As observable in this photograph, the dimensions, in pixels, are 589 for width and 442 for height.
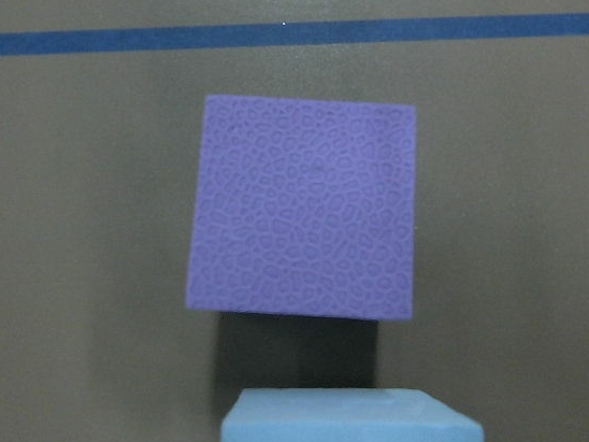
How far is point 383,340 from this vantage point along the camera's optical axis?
0.190 metres

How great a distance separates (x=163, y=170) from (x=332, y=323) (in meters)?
0.091

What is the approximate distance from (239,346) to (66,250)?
0.078m

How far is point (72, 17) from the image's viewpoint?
212 mm

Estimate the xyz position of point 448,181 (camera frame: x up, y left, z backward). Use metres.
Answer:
(0.016, -0.062, -0.199)

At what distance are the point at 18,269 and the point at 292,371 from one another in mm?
114

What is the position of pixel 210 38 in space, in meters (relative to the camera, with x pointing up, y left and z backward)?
(0.078, 0.036, -0.210)

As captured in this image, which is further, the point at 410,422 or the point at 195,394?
the point at 195,394

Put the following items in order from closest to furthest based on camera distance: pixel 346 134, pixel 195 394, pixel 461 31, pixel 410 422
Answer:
pixel 410 422, pixel 346 134, pixel 195 394, pixel 461 31

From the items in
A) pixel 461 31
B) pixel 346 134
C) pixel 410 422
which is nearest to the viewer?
pixel 410 422

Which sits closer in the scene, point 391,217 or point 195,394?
point 391,217

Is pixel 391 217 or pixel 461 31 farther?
pixel 461 31

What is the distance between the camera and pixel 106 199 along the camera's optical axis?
0.655 ft

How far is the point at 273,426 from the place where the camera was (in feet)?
0.378

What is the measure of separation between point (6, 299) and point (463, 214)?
0.597 feet

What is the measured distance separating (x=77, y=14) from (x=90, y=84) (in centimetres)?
3.3

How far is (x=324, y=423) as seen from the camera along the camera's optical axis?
11.6 centimetres

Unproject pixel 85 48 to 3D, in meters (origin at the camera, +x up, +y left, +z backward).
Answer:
(0.073, 0.088, -0.210)

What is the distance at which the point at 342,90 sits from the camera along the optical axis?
0.676ft

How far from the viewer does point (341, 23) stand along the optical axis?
21.1 cm

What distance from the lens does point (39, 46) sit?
8.28 inches

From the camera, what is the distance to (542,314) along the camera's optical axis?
7.51 inches

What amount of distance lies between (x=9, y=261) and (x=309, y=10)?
0.160m
